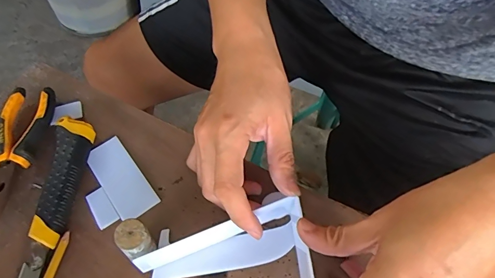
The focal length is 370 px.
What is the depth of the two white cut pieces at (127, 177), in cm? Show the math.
Endpoints: (91, 150), (137, 218)
Physical size ≈ 8.1 cm
Size in the image = √((137 − 91)² + (218 − 150)²) = 82 px
Distance = focal length × physical size ÷ size in the image = 370 × 8.1 ÷ 82 = 36.5 cm
